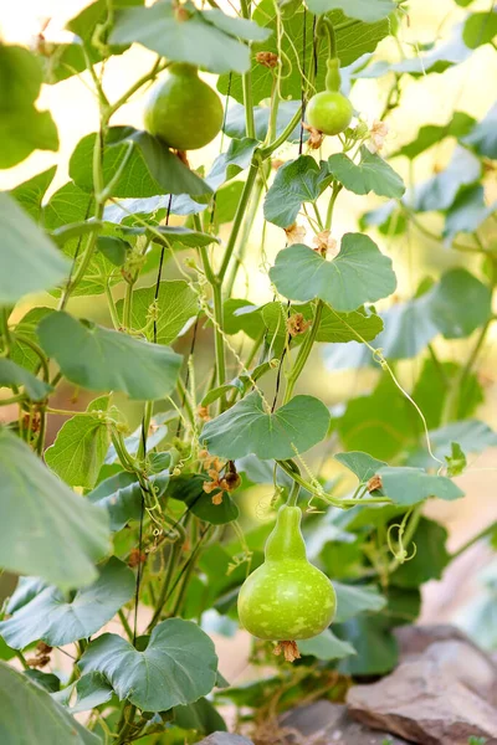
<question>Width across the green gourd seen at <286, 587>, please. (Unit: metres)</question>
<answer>Roughly 0.11 m.</answer>
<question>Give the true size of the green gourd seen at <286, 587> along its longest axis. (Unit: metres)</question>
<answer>Roughly 0.15 m.</answer>
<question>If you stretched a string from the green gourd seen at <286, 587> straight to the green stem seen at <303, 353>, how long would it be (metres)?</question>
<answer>Roughly 0.30 m.</answer>
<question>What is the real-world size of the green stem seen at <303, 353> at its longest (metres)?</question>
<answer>Roughly 0.14 m.</answer>
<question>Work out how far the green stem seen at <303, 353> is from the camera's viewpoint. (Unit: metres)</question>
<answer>Roughly 1.66 m.</answer>
